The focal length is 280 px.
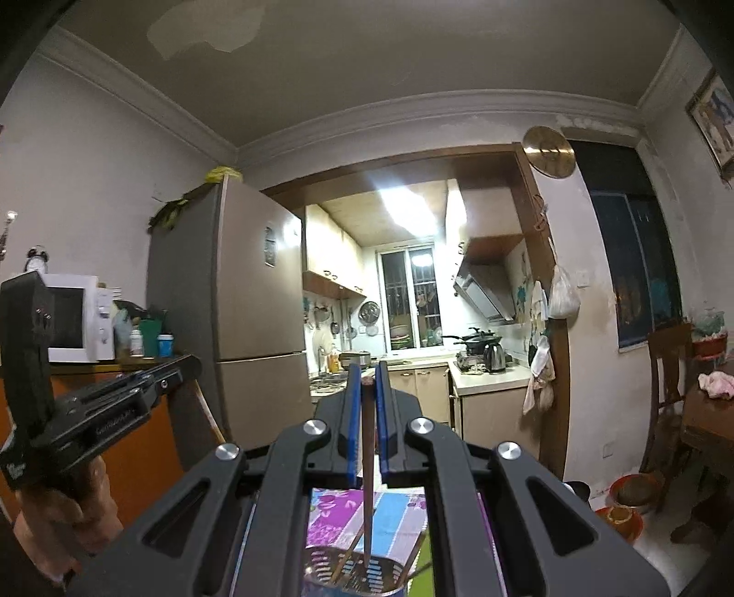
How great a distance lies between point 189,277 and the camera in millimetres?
931

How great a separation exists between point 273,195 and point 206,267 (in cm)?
95.2

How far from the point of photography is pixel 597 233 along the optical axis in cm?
114.3

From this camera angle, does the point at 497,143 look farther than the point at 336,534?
Yes

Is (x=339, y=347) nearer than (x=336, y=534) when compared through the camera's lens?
No

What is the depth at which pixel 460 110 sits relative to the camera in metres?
1.367

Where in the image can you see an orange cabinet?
(138, 441)

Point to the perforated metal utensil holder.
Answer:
(353, 572)

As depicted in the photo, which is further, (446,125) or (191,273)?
(446,125)

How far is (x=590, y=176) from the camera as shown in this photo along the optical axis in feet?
4.034

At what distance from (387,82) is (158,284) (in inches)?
64.30

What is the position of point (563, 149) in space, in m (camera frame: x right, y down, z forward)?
(1.158, -0.918, 1.184)

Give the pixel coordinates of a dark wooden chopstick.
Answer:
(368,464)

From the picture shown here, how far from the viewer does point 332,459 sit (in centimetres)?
6.9

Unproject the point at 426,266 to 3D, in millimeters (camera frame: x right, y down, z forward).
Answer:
(759, -494, 3648)

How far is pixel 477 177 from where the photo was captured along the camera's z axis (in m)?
1.609

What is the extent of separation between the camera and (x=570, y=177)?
47.27 inches

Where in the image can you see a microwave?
(78, 317)

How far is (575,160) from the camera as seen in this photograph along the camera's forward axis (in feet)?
3.868

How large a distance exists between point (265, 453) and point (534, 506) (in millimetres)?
75

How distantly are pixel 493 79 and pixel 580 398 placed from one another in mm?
1892
